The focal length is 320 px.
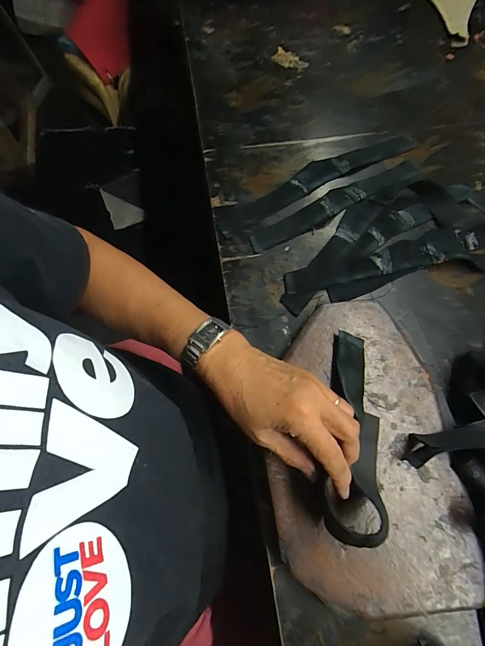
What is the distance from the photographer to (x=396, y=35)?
1.708 ft

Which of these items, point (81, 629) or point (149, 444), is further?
point (149, 444)

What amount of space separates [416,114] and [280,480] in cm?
52.6

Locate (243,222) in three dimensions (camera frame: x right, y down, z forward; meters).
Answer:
(0.001, -0.128, 0.410)

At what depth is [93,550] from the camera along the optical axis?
18.2 centimetres

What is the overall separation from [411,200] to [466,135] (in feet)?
0.54

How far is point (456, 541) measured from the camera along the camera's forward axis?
0.894 ft

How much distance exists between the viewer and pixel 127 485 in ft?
0.69

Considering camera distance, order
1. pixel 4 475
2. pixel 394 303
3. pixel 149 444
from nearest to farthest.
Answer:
pixel 4 475 < pixel 149 444 < pixel 394 303

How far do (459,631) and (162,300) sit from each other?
0.38 meters

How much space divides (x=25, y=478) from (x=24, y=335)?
0.242ft

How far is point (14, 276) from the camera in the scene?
0.21m

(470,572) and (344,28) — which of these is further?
(344,28)

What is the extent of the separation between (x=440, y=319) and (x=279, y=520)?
0.905ft

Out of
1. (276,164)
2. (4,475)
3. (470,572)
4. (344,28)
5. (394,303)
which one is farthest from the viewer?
(344,28)

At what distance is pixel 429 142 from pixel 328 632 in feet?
1.89

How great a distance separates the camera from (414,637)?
0.27m

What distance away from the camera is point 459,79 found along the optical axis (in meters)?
0.49

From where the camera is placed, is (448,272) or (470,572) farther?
(448,272)

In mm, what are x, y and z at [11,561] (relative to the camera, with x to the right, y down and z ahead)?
(-106, 109, 147)

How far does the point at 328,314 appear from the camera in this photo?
1.123 ft

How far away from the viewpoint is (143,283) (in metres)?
0.32

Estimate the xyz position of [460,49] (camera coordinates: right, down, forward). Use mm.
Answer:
(348, -437, 513)
